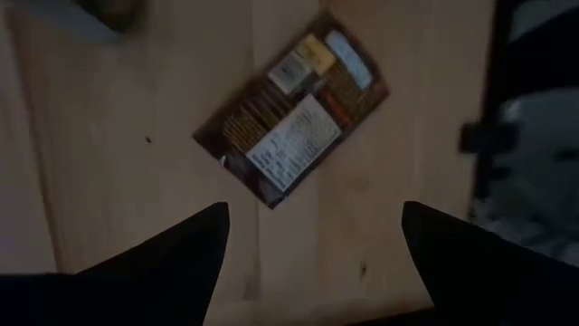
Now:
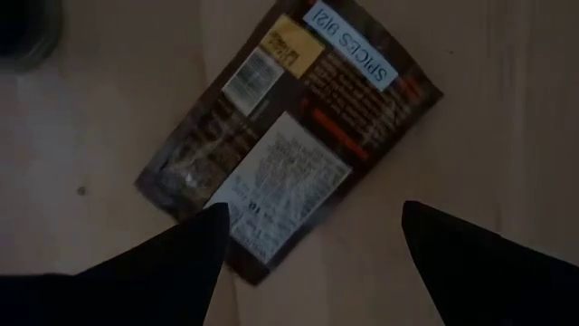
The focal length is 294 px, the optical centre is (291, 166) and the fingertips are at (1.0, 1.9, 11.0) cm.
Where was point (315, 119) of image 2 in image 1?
[327, 100]
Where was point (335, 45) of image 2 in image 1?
[341, 58]
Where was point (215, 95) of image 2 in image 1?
[263, 79]
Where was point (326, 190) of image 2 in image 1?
[326, 143]
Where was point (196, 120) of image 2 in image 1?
[249, 94]
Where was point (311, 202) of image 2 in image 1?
[317, 150]
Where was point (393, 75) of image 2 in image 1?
[369, 79]
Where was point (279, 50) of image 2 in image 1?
[309, 56]
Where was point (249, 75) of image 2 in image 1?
[287, 68]
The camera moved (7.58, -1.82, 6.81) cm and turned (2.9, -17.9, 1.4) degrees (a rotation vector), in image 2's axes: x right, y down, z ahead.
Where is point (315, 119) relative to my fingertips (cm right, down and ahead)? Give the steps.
Match in image 1: (327, 100)
Lens distortion: small
Without the rotation = (327, 100) rotated by (-2.9, 17.9, -1.4) degrees = (425, 108)
Parallax in x = 425 − 315 = 110 px
Pixels from centre = 425 − 291 = 134 px
Depth = (focal length × move right − pixels from centre × move ahead) / parallax = (294 × 7.58 − 134 × 6.81) / 110 = (2228.52 − 912.54) / 110 = 1315.98 / 110 = 12.0 cm
Right of the camera = (x − centre x) × depth / focal length = (315 − 291) × 12.0 / 294 = 1.0 cm
Down from the camera = (y − centre y) × depth / focal length = (119 − 166) × 12.0 / 294 = -1.9 cm
Offset = (right, down, depth) − fingertips = (1.0, -1.9, 12.0) − (1.0, 1.9, 11.0) = (0.0, -3.8, 1.0) cm
Is that point where the fingertips would close? no
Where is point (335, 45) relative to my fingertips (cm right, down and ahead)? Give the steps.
Match in image 1: (341, 58)
Lens distortion: small
Without the rotation = (341, 58) rotated by (-2.9, 17.9, -1.4) degrees = (440, 62)
Parallax in x = 440 − 335 = 105 px
Pixels from centre = 440 − 291 = 149 px
Depth = (focal length × move right − pixels from centre × move ahead) / parallax = (294 × 7.58 − 149 × 6.81) / 105 = (2228.52 − 1014.69) / 105 = 1213.83 / 105 = 11.6 cm
Right of the camera = (x − centre x) × depth / focal length = (335 − 291) × 11.6 / 294 = 1.7 cm
Down from the camera = (y − centre y) × depth / focal length = (45 − 166) × 11.6 / 294 = -4.8 cm
Offset = (right, down, depth) − fingertips = (1.7, -4.8, 11.6) − (1.0, 1.9, 11.0) = (0.7, -6.7, 0.6) cm
Is that point where the fingertips would close? no
